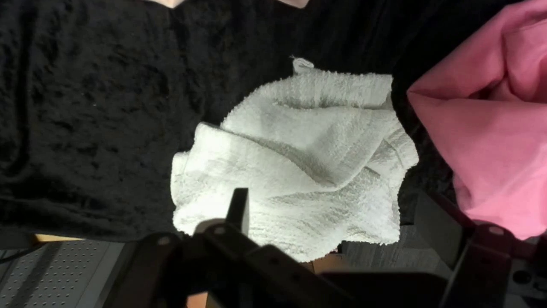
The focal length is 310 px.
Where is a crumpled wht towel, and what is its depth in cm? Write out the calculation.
Position in the image: (299, 167)
Edge pixels: (193, 140), (403, 179)
Span in pixels = √((403 - 193)² + (179 - 140)²) = 214 px
Real span ≈ 15.4 cm
Depth = focal length × real span / span in pixels = 310 × 15.4 / 214 = 22.3 cm
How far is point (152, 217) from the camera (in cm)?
29.2
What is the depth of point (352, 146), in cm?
20.5
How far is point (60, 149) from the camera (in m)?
0.252
